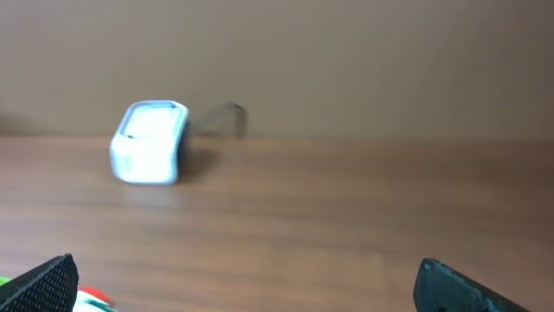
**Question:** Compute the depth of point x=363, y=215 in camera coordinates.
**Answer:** 432 millimeters.

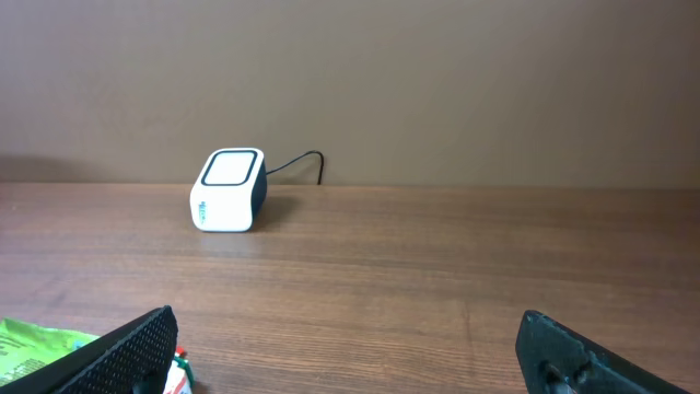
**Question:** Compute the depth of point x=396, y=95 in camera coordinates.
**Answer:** 565 millimeters.

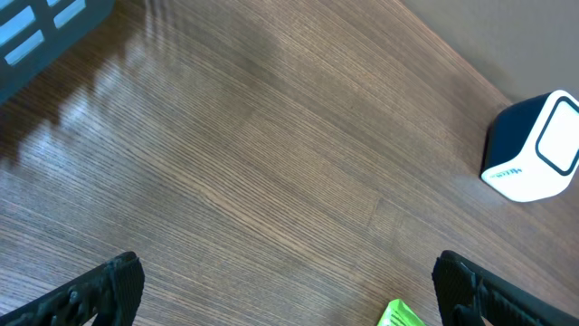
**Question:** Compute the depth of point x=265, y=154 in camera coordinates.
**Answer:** 279 millimeters.

